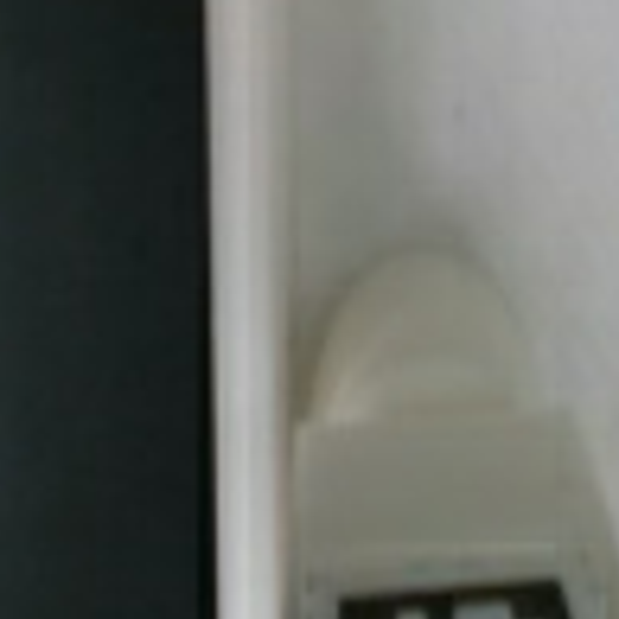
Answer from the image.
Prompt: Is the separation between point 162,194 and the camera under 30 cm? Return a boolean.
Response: true

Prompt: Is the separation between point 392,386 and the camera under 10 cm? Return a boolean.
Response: false

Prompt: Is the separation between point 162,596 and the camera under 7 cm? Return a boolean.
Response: false

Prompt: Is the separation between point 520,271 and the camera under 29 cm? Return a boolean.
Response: true

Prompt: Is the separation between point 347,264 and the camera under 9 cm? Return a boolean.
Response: false

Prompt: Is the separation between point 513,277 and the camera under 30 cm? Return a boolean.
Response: true

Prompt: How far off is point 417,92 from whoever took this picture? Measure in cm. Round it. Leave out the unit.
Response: 13

